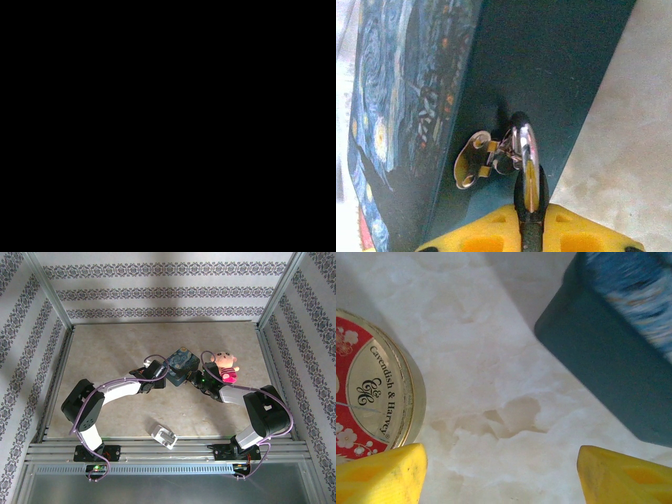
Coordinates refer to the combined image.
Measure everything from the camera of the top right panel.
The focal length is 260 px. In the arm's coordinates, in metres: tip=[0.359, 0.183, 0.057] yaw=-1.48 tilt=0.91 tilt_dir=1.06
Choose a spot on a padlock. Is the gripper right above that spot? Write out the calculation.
Padlock: pixel (528, 189)
Going straight down, the gripper lands at: (596, 196)
Offset right in the picture ≈ 0.008 m (measured parallel to the ground, though from here the point appears left of the landing spot)
Offset up in the picture ≈ 0.014 m
Picture right, in the arm's axes = (cos(yaw), sin(yaw)) = (cos(-1.48), sin(-1.48)) = (0.091, -0.996)
Picture up, in the arm's axes = (-sin(yaw), cos(yaw)) = (0.996, 0.091)
Move = offset right · picture right + offset up · picture up = 0.008 · (0.091, -0.996) + 0.014 · (0.996, 0.091) = (0.015, -0.007) m
Goal = tip + move = (0.359, 0.183) + (0.015, -0.007) = (0.374, 0.176) m
Length of the move = √(0.015² + (-0.007)²) = 0.017 m
Lined up (within 0.02 m)? 0.017 < 0.02, so yes
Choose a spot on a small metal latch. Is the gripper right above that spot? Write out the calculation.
Small metal latch: pixel (472, 157)
Going straight down, the gripper lands at: (596, 196)
Offset right in the picture ≈ -0.010 m
Offset up in the picture ≈ 0.024 m
Picture right, in the arm's axes = (cos(yaw), sin(yaw)) = (cos(-1.48), sin(-1.48)) = (0.091, -0.996)
Picture up, in the arm's axes = (-sin(yaw), cos(yaw)) = (0.996, 0.091)
Move = offset right · picture right + offset up · picture up = -0.010 · (0.091, -0.996) + 0.024 · (0.996, 0.091) = (0.023, 0.012) m
Goal = tip + move = (0.359, 0.183) + (0.023, 0.012) = (0.382, 0.195) m
Length of the move = √(0.023² + 0.012²) = 0.026 m
Lined up (within 0.02 m)? 0.026 ≥ 0.02, so no
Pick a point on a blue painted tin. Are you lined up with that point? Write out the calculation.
Blue painted tin: pixel (540, 50)
Going straight down, the gripper lands at: (596, 196)
Offset right in the picture ≈ 0.008 m (measured parallel to the ground, though from here the point appears left of the landing spot)
Offset up in the picture ≈ 0.059 m
Picture right, in the arm's axes = (cos(yaw), sin(yaw)) = (cos(-1.48), sin(-1.48)) = (0.091, -0.996)
Picture up, in the arm's axes = (-sin(yaw), cos(yaw)) = (0.996, 0.091)
Move = offset right · picture right + offset up · picture up = 0.008 · (0.091, -0.996) + 0.059 · (0.996, 0.091) = (0.059, -0.003) m
Goal = tip + move = (0.359, 0.183) + (0.059, -0.003) = (0.418, 0.180) m
Length of the move = √(0.059² + (-0.003)²) = 0.059 m
Lined up (within 0.02 m)? 0.059 ≥ 0.02, so no
